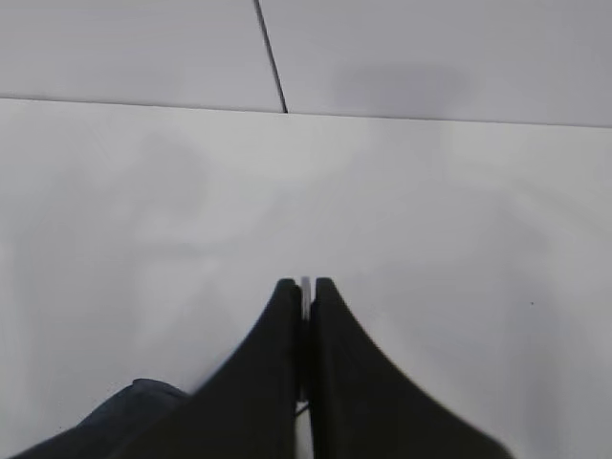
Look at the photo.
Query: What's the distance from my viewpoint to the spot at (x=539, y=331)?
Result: 0.270 m
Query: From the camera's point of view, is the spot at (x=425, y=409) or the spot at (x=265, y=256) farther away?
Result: The spot at (x=265, y=256)
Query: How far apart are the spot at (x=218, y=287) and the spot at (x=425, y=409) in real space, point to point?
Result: 0.263 m
